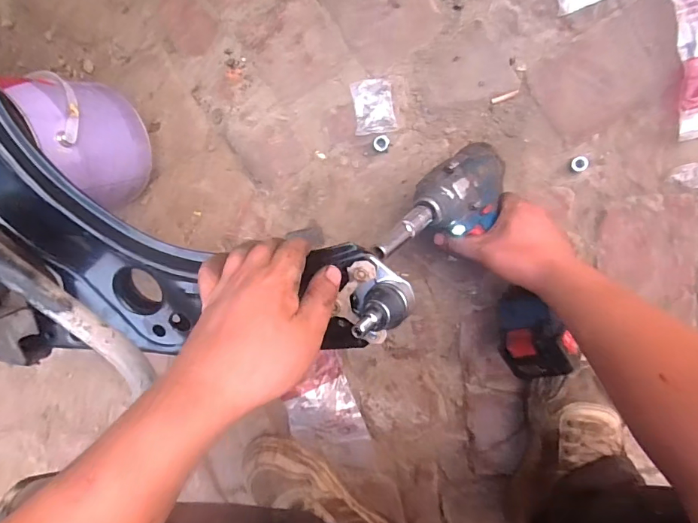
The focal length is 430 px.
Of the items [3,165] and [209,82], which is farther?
[209,82]

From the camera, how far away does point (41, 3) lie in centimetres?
55.3

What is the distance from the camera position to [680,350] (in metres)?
0.29

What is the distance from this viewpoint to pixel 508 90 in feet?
1.71

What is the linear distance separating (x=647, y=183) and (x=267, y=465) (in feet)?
1.97

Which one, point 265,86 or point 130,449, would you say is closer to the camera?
point 130,449

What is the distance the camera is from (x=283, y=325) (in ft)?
0.93

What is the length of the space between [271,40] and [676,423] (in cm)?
54.2

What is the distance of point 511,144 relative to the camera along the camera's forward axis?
1.760 feet

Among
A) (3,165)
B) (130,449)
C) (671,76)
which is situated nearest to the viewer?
(130,449)

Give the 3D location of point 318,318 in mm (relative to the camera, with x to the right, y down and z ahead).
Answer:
(-21, 39, 301)

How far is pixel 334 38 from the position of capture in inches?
20.62

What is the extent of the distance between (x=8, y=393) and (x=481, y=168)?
748 millimetres

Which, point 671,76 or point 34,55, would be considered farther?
point 34,55

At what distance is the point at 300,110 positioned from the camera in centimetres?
54.6

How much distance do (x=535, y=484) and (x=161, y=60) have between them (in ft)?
2.33

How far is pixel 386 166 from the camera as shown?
0.55m

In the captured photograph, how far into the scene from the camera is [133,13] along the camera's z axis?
1.779 feet

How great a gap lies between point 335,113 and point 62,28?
1.208 feet

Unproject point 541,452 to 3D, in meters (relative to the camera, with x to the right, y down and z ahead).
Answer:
(0.238, 0.236, 0.535)

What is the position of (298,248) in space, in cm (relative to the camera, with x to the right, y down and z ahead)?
(-4.0, -1.0, 33.9)

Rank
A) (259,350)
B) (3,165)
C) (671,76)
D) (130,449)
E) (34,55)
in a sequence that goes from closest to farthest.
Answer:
1. (130,449)
2. (259,350)
3. (3,165)
4. (671,76)
5. (34,55)

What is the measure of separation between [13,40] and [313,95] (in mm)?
403
